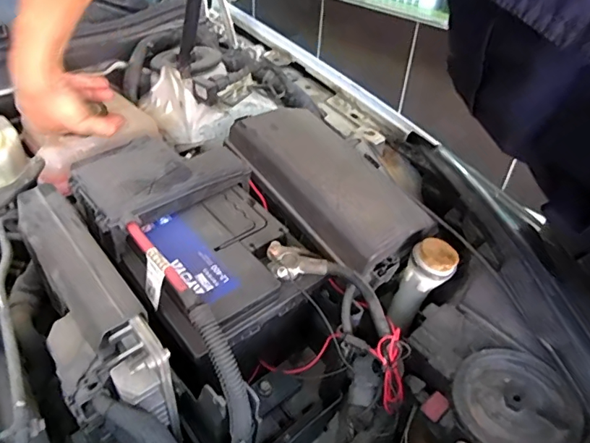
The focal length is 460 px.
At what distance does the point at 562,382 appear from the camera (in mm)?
420

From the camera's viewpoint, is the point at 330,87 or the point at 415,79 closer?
the point at 330,87

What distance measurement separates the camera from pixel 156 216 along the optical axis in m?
0.473

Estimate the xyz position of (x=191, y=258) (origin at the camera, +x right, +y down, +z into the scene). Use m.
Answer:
(-0.103, 0.036, 0.451)

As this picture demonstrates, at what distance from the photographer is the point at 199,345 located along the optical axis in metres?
0.405

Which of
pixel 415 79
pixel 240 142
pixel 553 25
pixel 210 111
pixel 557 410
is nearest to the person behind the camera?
pixel 553 25

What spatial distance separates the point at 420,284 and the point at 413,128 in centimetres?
25.0

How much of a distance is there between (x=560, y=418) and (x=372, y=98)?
1.568 ft

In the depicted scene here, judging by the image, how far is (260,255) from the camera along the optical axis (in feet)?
1.581

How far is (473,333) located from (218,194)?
30.7 centimetres

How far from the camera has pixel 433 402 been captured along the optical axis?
45.5 centimetres

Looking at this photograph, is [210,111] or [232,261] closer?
[232,261]

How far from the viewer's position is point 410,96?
267.0 centimetres

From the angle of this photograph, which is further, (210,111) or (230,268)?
(210,111)

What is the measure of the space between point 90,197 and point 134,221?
5.5 centimetres

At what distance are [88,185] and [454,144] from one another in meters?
2.170

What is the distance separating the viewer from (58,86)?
0.436 metres

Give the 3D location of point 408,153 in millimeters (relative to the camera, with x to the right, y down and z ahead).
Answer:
(155, -94, 646)

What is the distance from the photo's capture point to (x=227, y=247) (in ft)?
1.526

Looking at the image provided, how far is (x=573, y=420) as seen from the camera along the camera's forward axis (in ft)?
1.303

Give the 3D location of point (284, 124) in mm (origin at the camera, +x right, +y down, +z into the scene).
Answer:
(-15, -128, 609)

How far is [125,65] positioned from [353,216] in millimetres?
427

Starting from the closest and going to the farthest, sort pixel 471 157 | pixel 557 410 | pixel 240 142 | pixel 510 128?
1. pixel 510 128
2. pixel 557 410
3. pixel 240 142
4. pixel 471 157
